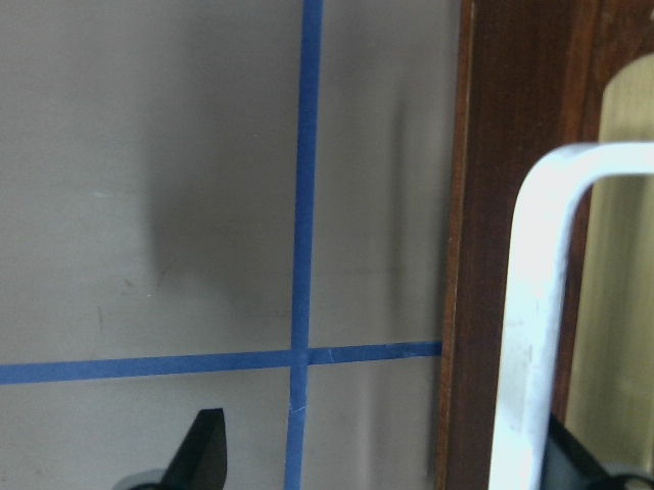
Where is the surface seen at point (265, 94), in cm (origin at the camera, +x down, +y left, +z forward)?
(-7.5, 3.2, 23.4)

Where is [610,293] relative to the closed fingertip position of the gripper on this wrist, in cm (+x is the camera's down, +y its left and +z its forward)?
(-4.1, -8.5, 0.4)

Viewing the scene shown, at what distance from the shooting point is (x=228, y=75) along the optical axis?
8.96 inches

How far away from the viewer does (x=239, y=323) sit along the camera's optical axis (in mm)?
253

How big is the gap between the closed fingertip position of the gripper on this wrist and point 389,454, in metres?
0.157

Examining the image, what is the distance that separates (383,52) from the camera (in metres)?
0.247

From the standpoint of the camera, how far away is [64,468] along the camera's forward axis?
24.2 centimetres

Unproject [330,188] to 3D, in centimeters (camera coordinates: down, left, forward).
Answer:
(-3.1, 0.0, 25.3)

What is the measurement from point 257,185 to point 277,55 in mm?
64

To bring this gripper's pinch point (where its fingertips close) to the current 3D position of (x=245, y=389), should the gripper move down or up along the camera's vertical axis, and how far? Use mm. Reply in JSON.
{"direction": "down", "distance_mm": 21}

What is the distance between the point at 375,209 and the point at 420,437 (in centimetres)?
15.0

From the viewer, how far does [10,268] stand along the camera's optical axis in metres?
0.217

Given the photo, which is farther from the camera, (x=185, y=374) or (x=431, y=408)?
(x=431, y=408)

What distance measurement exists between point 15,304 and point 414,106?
0.727ft

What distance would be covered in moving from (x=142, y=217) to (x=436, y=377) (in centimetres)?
19.6

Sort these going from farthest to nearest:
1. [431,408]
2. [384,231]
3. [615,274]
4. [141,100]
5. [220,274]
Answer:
[431,408]
[384,231]
[220,274]
[141,100]
[615,274]

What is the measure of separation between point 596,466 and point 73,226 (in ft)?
0.729

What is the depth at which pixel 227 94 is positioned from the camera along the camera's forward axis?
0.752 ft

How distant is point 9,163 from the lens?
209 mm

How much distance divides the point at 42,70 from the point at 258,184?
0.347ft

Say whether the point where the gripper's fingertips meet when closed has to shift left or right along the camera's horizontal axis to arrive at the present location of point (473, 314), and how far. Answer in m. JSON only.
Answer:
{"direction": "right", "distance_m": 0.066}

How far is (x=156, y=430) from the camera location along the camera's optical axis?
0.252 metres

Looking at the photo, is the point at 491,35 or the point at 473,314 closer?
the point at 491,35

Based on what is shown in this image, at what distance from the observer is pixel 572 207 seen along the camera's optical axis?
13.8 centimetres

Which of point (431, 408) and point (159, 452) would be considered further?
point (431, 408)

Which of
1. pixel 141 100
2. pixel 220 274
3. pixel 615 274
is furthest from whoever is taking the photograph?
pixel 220 274

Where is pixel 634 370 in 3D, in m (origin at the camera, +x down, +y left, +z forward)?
(0.043, -0.107, 0.166)
